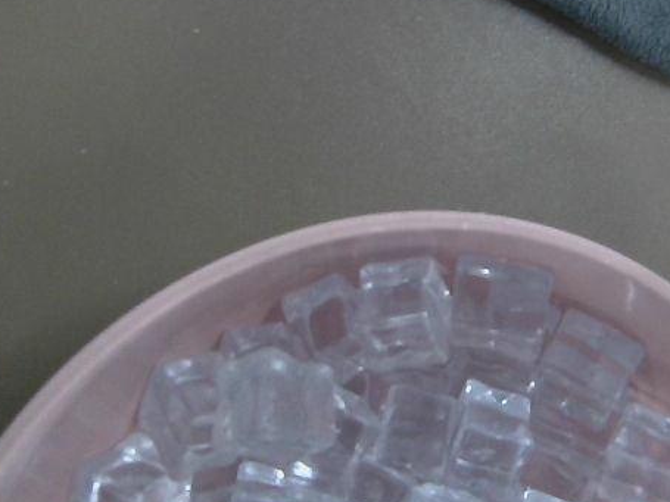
distance from camera to point (575,432), in inches? Roughly is fine. Reply in plain English.
Answer: Estimated at 7 in.
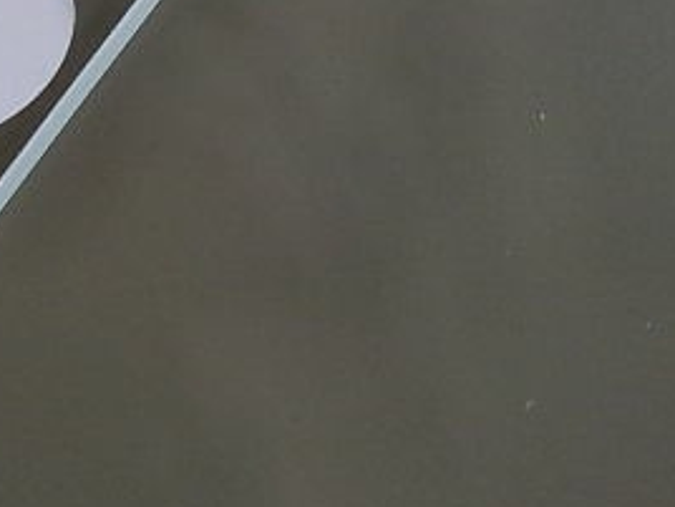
distance from camera to point (401,364), in inches? Roughly is fine. Reply in plain English.
Answer: Estimated at 14 in.
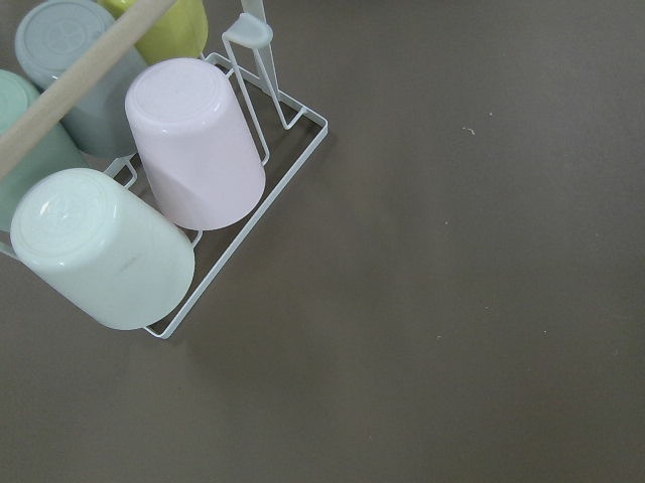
distance from camera to point (396,406), in inches? Roughly is fine. Reply in plain English.
Answer: Estimated at 14 in.
